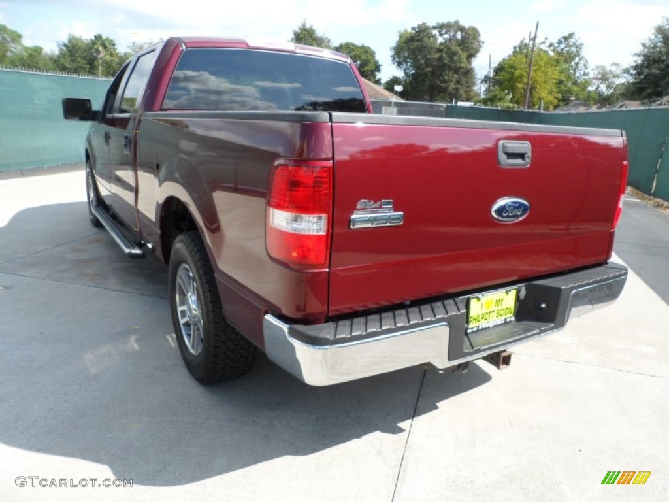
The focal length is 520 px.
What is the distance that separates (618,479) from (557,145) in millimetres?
1596

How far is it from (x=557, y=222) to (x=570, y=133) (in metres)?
0.45

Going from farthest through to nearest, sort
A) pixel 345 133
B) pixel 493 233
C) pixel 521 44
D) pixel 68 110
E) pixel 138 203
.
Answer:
1. pixel 521 44
2. pixel 68 110
3. pixel 138 203
4. pixel 493 233
5. pixel 345 133

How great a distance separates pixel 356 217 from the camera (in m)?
2.03

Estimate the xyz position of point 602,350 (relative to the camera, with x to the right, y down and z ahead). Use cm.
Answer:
(192, 71, 373)

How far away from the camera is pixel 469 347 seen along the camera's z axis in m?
2.44

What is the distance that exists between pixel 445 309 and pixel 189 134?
1.60 metres

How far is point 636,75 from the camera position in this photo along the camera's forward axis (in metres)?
33.2

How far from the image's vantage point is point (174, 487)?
2.27 meters

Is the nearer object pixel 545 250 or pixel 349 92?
pixel 545 250

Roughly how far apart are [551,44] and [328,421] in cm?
7308

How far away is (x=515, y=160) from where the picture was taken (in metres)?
2.40

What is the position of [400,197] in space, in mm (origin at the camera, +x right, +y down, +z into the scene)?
(266, -218, 2113)

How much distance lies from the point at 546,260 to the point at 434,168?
38.5 inches

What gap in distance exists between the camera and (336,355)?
205cm

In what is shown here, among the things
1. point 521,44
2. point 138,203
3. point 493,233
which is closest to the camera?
point 493,233

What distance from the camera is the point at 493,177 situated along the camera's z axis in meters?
2.35

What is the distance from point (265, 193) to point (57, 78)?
1223 cm

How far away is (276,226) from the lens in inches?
80.7

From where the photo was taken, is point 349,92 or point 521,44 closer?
point 349,92

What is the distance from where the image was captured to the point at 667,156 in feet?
35.9

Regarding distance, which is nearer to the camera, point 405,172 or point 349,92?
point 405,172

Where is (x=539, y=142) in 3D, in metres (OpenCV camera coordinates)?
(0.96, -0.51, 2.46)
